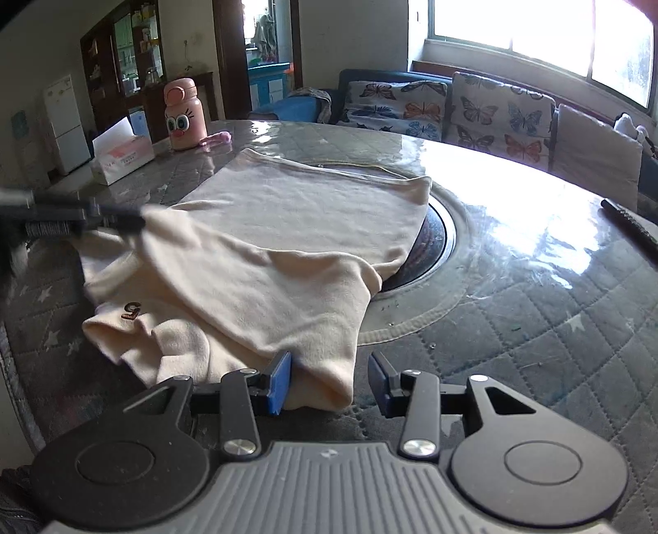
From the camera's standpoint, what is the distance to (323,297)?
8.04 inches

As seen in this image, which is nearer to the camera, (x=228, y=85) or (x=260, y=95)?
(x=228, y=85)

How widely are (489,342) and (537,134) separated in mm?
1659

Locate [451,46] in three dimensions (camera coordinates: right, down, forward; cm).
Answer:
(96.4, -187.8, 169.7)

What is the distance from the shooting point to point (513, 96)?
117.2cm

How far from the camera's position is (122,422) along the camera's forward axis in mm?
54

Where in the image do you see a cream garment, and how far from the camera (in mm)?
(288, 230), 297 mm

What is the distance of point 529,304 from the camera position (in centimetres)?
21.6

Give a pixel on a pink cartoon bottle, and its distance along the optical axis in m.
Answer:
[183, 115], 0.486 m

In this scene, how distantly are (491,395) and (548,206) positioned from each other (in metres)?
0.40

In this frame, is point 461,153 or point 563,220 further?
point 461,153

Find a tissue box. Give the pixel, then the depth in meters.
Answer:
(121, 156), 0.447 meters

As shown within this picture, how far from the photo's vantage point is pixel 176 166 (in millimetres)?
467

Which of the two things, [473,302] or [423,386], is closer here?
[423,386]

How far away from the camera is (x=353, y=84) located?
1.59 meters

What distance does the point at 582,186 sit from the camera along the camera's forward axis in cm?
114.5

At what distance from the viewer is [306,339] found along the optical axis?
0.535 feet

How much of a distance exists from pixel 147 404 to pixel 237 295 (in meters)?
0.15

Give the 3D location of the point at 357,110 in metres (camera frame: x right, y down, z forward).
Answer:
(0.166, -1.025, 1.573)

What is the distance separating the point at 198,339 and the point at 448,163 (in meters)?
0.44

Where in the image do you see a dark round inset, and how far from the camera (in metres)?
(436, 242), 0.282 metres

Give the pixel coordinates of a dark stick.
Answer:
(629, 226)
